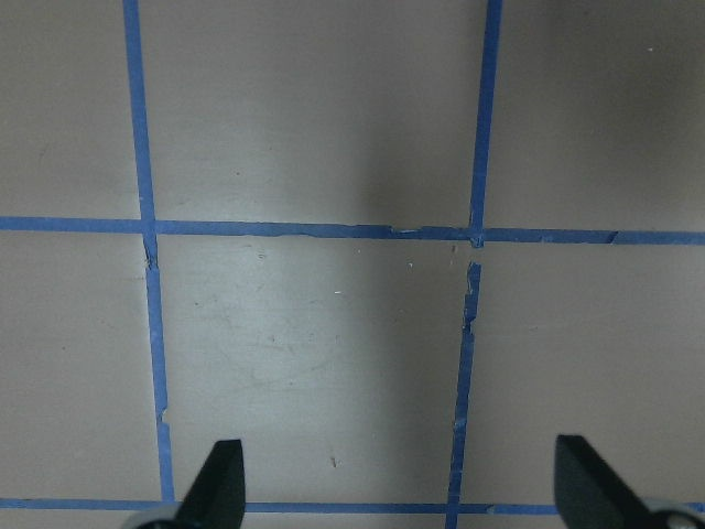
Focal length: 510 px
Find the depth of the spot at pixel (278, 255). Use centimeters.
The spot at pixel (278, 255) sits about 37 centimeters away.
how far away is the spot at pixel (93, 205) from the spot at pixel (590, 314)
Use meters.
roughly 0.38 meters
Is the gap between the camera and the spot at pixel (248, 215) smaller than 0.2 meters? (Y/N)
N
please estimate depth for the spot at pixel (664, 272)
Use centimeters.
I'd say 38 centimeters.
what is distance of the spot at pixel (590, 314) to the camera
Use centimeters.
39 centimeters, roughly.
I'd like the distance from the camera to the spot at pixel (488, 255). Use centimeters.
It's roughly 38 centimeters from the lens.
